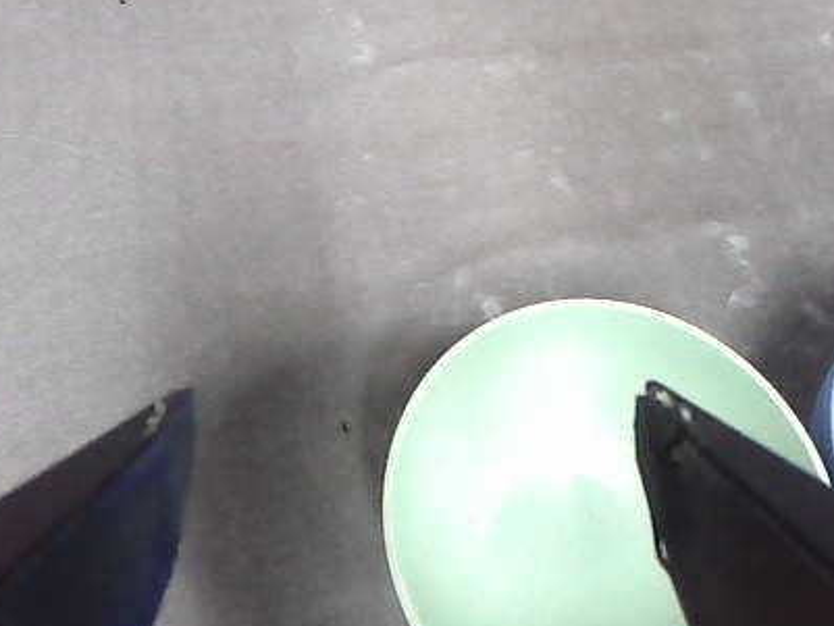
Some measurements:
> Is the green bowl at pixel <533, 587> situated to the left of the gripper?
No
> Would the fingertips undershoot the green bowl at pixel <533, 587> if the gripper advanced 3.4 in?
Yes
